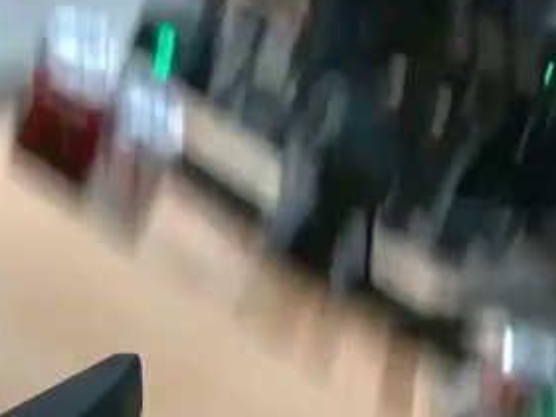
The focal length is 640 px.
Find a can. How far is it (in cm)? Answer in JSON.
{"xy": [82, 48], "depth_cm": 59.2}
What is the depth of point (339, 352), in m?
0.680
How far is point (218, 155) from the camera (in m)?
0.846
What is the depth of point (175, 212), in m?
0.704
